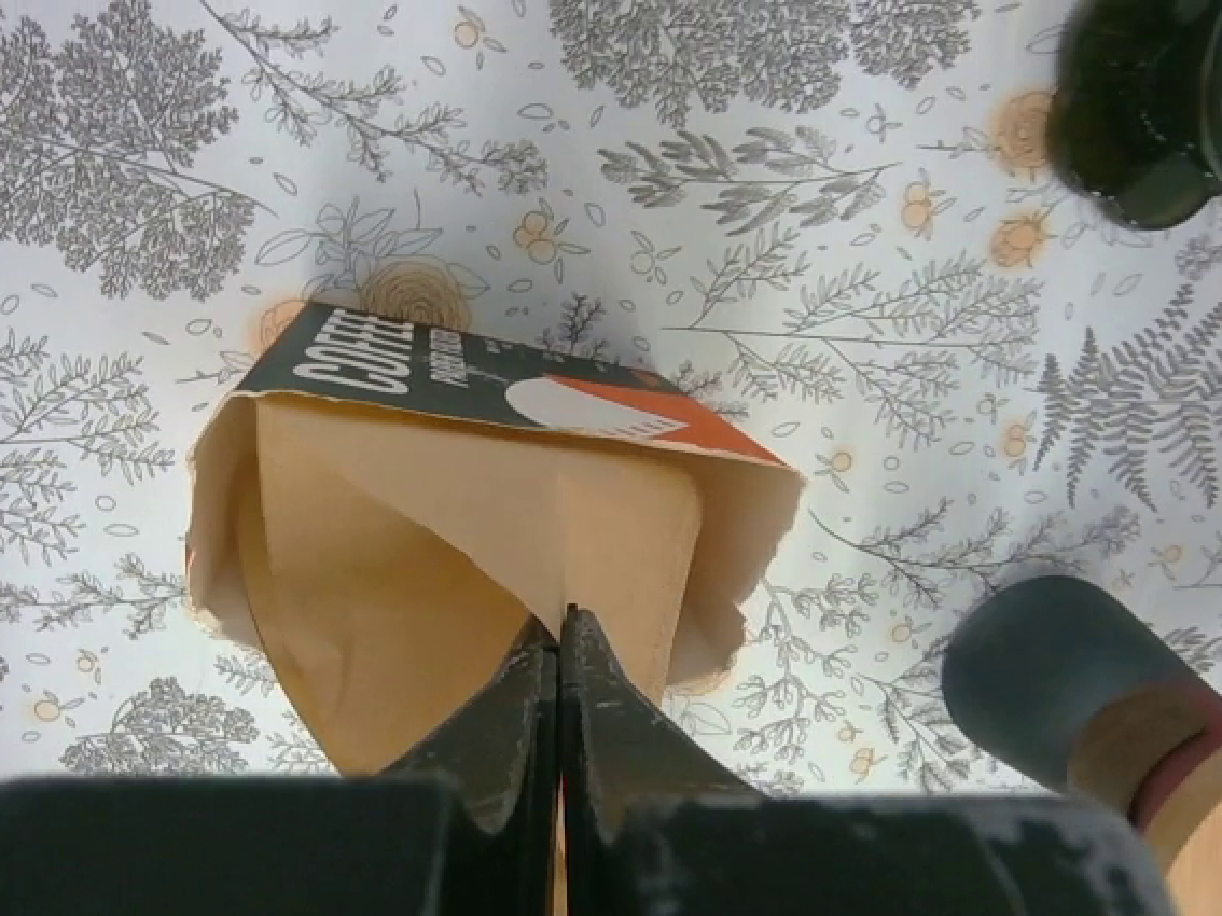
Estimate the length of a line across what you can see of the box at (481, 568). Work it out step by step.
Physical size ≈ 13.3 cm
Edges: (192, 505), (741, 626)
Size in pixels = √((741 − 192)² + (626 − 505)²) = 562 px
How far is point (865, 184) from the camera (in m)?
0.310
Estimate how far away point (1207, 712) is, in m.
0.291
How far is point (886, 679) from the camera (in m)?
0.386
